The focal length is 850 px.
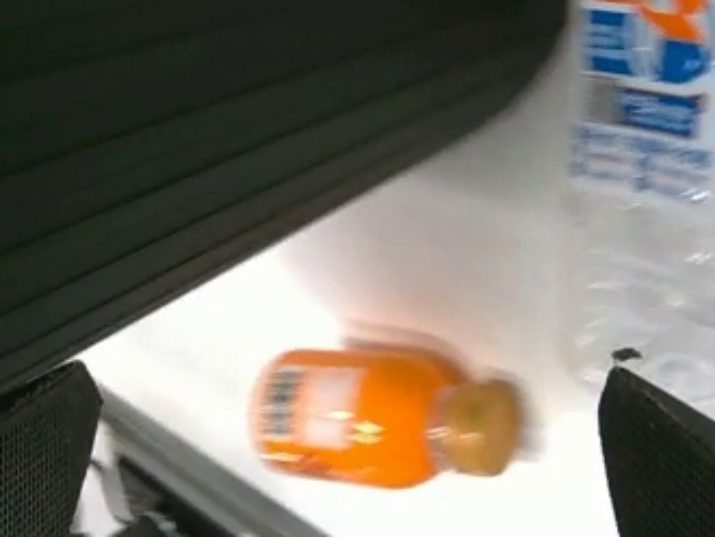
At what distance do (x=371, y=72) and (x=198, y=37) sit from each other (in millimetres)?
58

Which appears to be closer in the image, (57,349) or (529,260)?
(57,349)

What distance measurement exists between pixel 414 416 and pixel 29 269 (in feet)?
0.774

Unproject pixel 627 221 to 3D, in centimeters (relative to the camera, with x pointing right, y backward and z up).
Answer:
(7.4, -23.2, 1.3)

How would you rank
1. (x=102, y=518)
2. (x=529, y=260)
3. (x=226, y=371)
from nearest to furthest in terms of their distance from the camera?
1. (x=529, y=260)
2. (x=226, y=371)
3. (x=102, y=518)

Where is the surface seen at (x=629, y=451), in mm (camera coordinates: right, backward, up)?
(43, -131, -29)

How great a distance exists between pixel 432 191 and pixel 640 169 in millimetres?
156

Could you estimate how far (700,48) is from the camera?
0.651 feet

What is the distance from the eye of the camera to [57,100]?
149 millimetres

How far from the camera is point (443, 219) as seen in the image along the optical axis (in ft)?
1.218

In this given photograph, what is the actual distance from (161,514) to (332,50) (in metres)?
0.616

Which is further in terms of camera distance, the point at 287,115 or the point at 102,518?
the point at 102,518

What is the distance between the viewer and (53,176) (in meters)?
0.155

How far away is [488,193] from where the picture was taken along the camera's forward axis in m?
0.347

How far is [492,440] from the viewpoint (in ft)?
1.183

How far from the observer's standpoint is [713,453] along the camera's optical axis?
0.332 feet

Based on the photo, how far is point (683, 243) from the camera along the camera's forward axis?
8.73 inches

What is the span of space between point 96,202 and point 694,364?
22.6 cm

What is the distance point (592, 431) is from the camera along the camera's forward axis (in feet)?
1.155

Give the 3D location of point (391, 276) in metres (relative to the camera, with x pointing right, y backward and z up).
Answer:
(0.016, -0.411, -0.004)

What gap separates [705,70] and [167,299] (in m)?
0.140

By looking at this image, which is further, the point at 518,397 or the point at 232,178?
the point at 518,397

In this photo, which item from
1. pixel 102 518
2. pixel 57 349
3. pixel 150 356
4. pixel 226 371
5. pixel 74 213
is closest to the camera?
pixel 74 213
